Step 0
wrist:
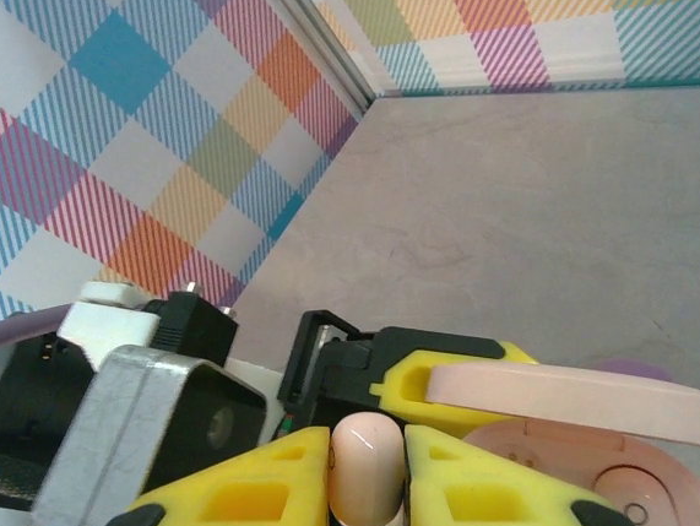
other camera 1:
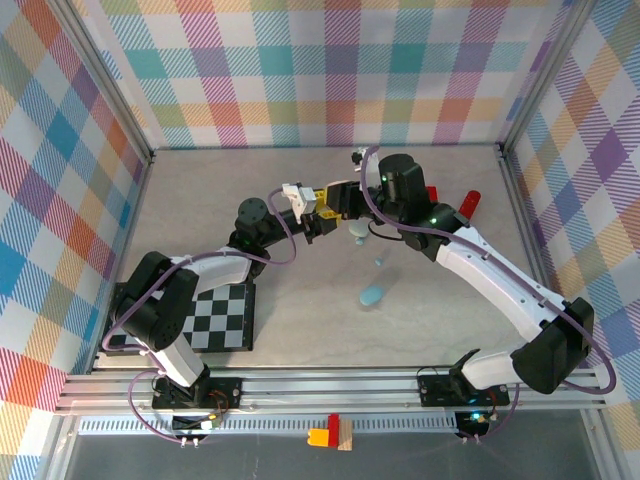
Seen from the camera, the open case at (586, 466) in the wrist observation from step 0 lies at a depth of 10.3 centimetres.
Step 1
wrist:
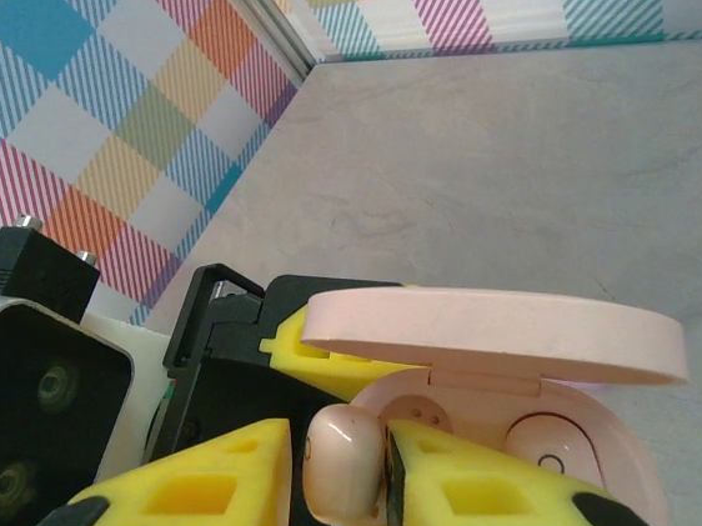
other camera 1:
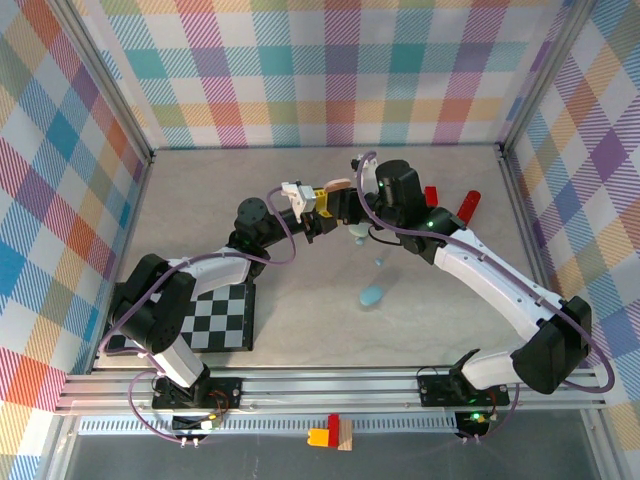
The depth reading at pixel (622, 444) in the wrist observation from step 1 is 8.4 centimetres.
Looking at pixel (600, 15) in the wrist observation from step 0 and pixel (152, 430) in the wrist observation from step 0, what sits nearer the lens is pixel (152, 430) in the wrist observation from step 0.
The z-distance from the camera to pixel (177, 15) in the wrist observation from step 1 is 65.8 centimetres.
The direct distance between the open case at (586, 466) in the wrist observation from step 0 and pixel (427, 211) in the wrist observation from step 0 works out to 49.4 centimetres.
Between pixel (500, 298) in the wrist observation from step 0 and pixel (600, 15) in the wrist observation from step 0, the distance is 30.8 centimetres.
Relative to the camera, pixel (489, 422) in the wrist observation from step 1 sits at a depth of 9.1 centimetres.
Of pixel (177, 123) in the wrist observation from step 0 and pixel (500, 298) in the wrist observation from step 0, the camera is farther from pixel (177, 123) in the wrist observation from step 0.
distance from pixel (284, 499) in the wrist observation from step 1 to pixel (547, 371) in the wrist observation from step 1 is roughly 4.9 centimetres
